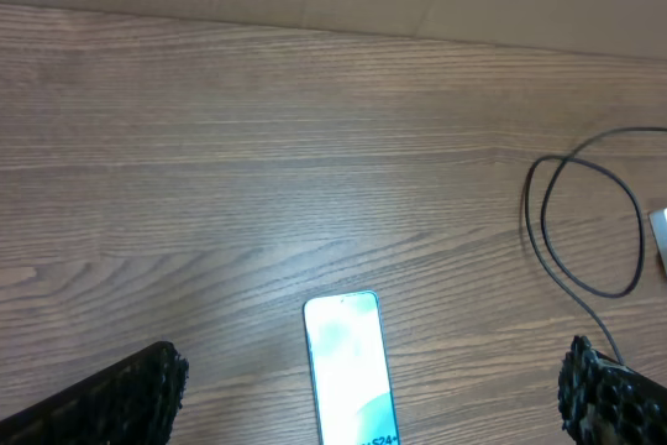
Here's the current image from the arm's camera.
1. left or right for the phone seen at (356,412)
Left
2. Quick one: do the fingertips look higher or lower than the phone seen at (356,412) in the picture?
Higher
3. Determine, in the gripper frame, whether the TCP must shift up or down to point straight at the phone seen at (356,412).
Down
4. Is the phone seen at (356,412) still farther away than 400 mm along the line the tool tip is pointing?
No
